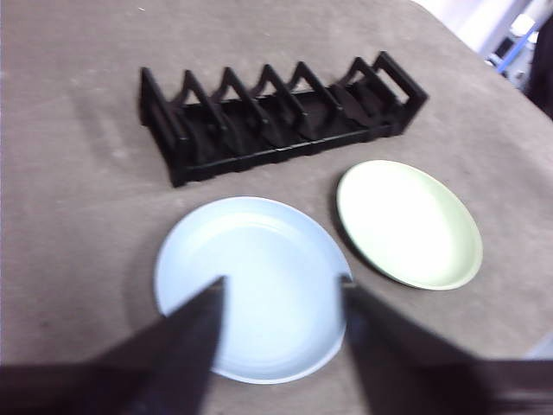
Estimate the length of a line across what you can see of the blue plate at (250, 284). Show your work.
Actual span ≈ 19.9 cm
Edge pixels: (189, 213), (326, 363)
Span in pixels = sqrt((326 - 189)^2 + (363 - 213)^2) = 203 px
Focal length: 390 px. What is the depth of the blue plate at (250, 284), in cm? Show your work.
Distance from the camera = focal length * actual span / span in pixels = 390 * 19.9 / 203 = 38.2 cm
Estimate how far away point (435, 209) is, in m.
0.565
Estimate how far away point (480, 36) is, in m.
1.374
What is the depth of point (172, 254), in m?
0.386
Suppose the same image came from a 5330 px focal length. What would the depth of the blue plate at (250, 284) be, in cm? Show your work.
Distance from the camera = focal length * actual span / span in pixels = 5330 * 19.9 / 203 = 522.5 cm
